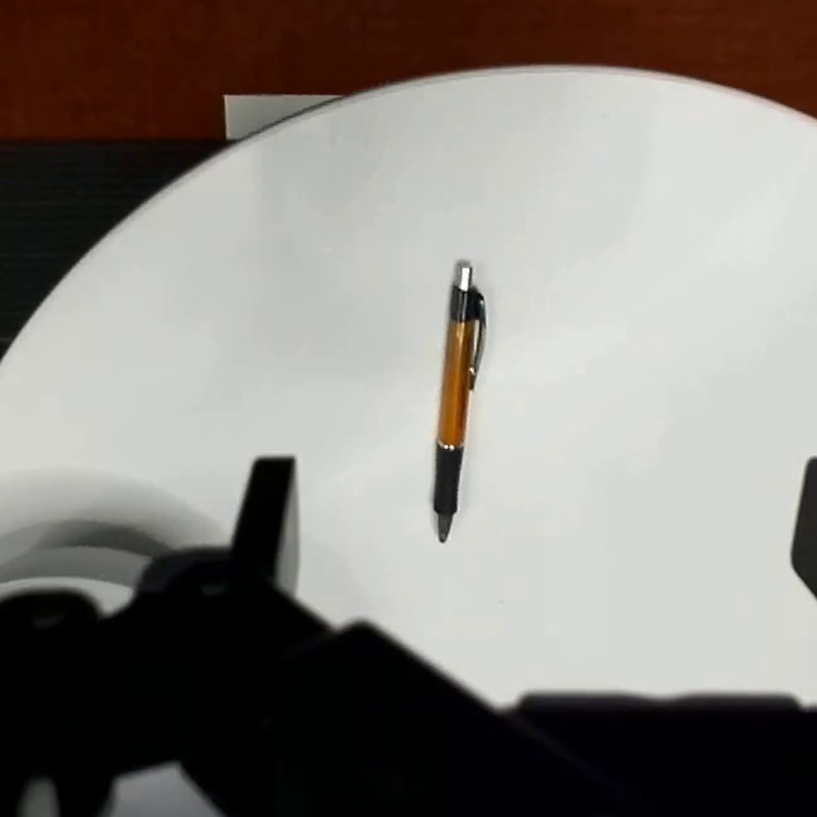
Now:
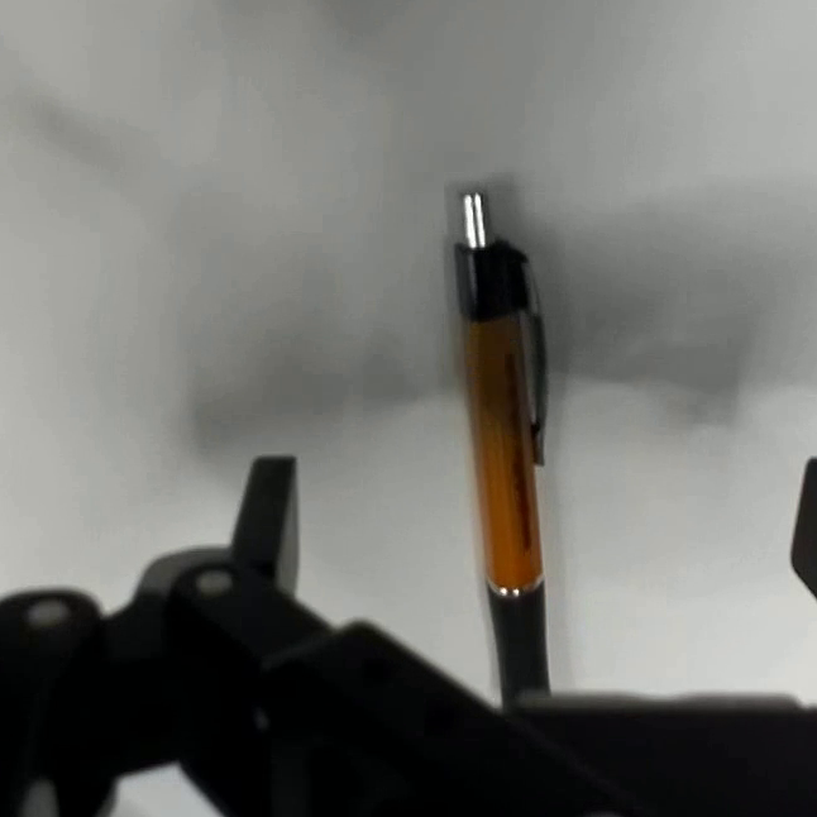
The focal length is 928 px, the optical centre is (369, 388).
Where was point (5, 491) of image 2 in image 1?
[216, 366]
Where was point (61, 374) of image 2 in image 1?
[260, 315]
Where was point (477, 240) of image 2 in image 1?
[464, 287]
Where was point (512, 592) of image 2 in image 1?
[450, 447]
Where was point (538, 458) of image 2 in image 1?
[472, 384]
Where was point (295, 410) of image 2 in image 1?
[365, 348]
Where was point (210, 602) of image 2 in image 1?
on the gripper
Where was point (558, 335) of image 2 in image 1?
[489, 333]
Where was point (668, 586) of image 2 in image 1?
[518, 458]
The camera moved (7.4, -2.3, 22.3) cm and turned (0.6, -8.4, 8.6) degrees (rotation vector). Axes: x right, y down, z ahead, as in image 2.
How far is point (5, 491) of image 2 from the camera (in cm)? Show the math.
Match in image 1: (216, 366)
Lens distortion: small
Without the rotation = (216, 366) rotated by (-0.6, 8.4, -8.6) degrees = (352, 389)
Parallax in x = 352 - 5 = 347 px
Pixels from centre = 352 - 369 = -17 px
Depth = (focal length × move right - pixels from centre × move ahead) / parallax = (928 × 7.4 - (-17) × 22.3) / 347 = (6867.2 - (-379.1)) / 347 = 7246.3 / 347 = 20.9 cm
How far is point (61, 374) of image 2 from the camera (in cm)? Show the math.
Match in image 1: (260, 315)
Lens distortion: small
Without the rotation = (260, 315) rotated by (-0.6, 8.4, -8.6) degrees = (387, 332)
Parallax in x = 387 - 61 = 326 px
Pixels from centre = 387 - 369 = 18 px
Depth = (focal length × move right - pixels from centre × move ahead) / parallax = (928 × 7.4 - 18 × 22.3) / 326 = (6867.2 - 401.4) / 326 = 6465.8 / 326 = 19.8 cm
